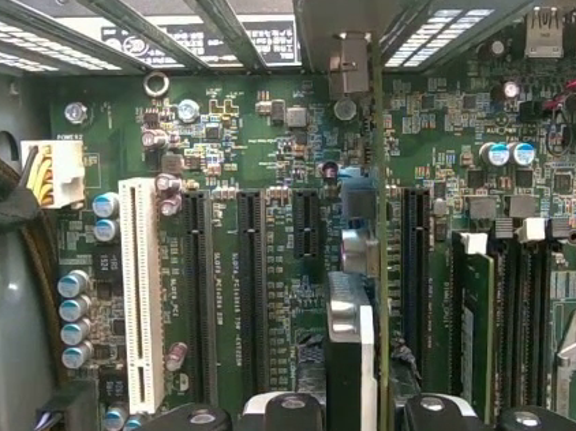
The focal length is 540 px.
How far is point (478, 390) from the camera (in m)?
0.196
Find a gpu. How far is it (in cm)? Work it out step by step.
Position in the image: (352, 366)
Edge pixels: (327, 390), (377, 389)
Apparent size = √((377 − 327)² + (390 − 389)²) = 50 px
Real size ≈ 1.2 cm
Depth = focal length × real size / apparent size = 540 × 1.2 / 50 = 13.0 cm
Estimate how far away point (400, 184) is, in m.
0.204
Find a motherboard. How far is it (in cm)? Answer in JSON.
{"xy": [260, 142], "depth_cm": 20.2}
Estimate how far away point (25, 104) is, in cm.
19.3
